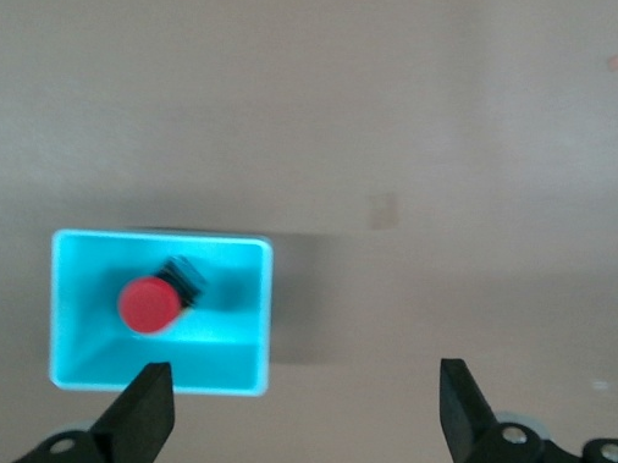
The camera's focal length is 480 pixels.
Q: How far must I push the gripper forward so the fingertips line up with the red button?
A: Around 140 millimeters.
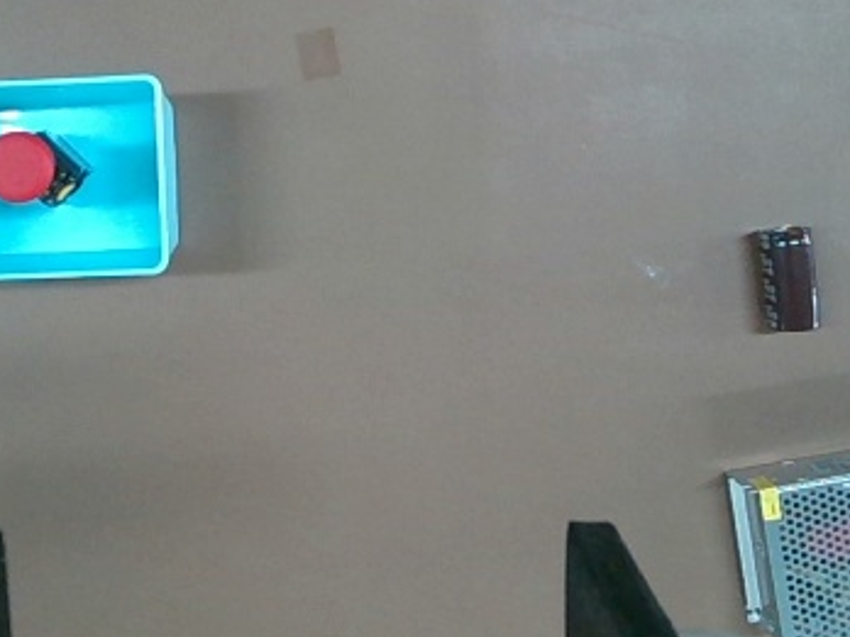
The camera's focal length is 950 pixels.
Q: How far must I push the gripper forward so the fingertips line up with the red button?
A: Around 339 millimeters.
